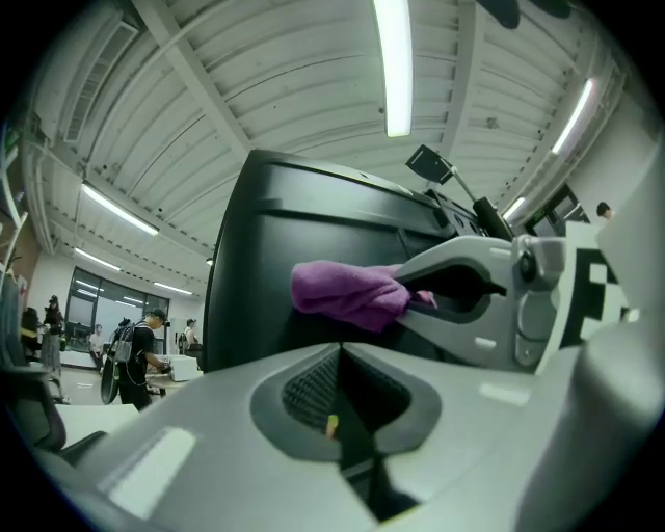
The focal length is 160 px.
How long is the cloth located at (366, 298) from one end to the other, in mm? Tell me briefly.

At full length, the cloth located at (366, 298) measures close to 101 mm.

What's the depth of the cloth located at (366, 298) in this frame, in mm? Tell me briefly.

The range from the camera to the cloth located at (366, 298) is 128 mm.

